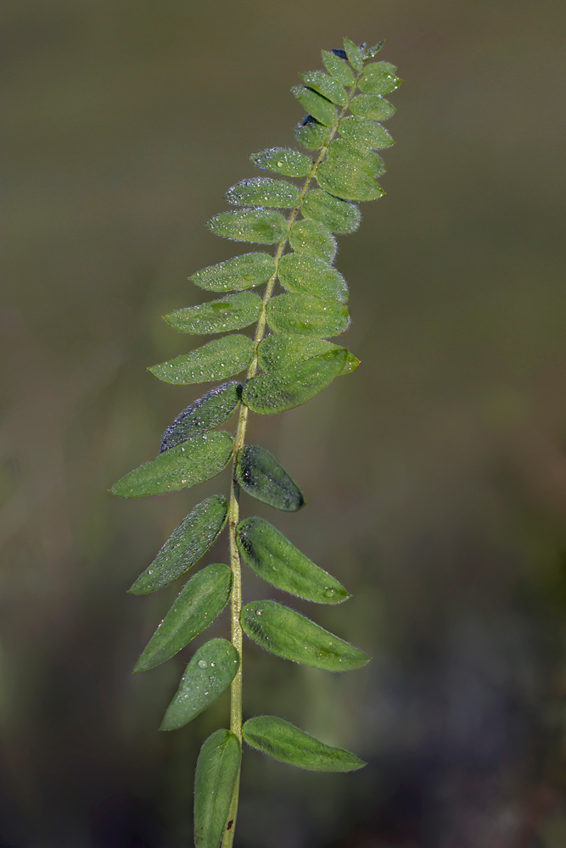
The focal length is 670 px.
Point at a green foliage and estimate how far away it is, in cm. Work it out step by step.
Location: (296, 746)
Endpoints: (243, 727), (361, 767)
Apparent span = sqrt((361 - 243)^2 + (767 - 727)^2) = 125 px
Real span ≈ 1.5 cm
Depth = focal length * real span / apparent span = 670 * 1.5 / 125 = 8.0 cm
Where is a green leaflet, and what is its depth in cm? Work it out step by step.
Location: (298, 638)
Endpoints: (242, 612), (364, 665)
Apparent span = sqrt((364 - 242)^2 + (665 - 612)^2) = 133 px
Real span ≈ 1.6 cm
Depth = focal length * real span / apparent span = 670 * 1.6 / 133 = 8.1 cm
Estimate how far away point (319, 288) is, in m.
0.092
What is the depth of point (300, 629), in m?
0.080
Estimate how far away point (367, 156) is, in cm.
10.2
